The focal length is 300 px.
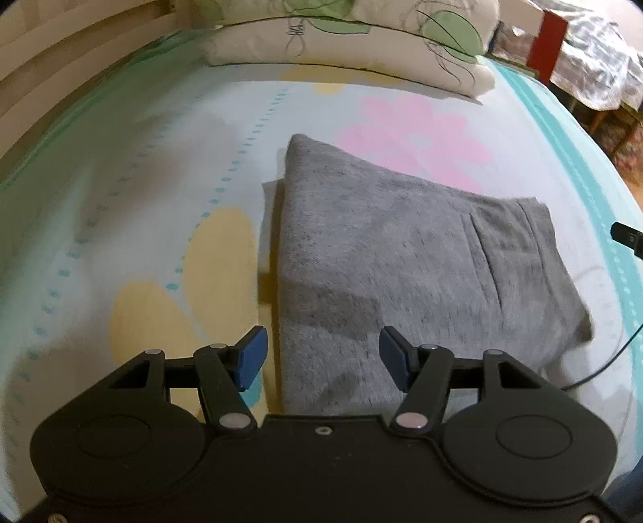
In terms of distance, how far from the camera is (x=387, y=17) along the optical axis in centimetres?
40.7

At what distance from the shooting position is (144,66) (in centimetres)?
57.5

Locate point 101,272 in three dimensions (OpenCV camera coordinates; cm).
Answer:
(-22.4, 0.4, 24.1)

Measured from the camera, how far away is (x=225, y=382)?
0.253 ft

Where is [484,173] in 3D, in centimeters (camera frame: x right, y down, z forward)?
(21.3, -12.8, 35.1)

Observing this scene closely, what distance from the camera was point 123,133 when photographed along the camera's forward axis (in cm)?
38.1

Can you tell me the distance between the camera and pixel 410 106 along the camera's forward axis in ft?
1.431

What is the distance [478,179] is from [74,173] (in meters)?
0.588

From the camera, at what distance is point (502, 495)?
0.117 ft

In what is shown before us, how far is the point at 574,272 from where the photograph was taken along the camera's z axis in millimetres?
273

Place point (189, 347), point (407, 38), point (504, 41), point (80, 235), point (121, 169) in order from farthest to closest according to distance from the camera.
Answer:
point (504, 41)
point (407, 38)
point (121, 169)
point (80, 235)
point (189, 347)

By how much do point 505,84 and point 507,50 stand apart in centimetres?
50.3

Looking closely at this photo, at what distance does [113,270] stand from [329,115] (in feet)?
1.139

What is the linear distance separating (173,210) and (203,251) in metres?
0.075

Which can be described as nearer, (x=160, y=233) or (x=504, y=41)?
(x=160, y=233)

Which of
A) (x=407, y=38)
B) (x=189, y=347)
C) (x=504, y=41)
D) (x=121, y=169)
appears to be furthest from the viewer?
(x=504, y=41)

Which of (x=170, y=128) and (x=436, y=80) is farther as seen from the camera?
(x=436, y=80)

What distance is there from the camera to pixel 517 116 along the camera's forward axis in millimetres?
481

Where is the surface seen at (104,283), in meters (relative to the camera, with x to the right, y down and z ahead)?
(-0.215, 0.013, 0.235)

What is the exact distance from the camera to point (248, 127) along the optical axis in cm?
37.5

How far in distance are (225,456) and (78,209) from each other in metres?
0.404

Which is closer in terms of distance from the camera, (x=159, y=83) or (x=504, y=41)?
(x=159, y=83)

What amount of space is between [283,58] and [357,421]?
2.128ft
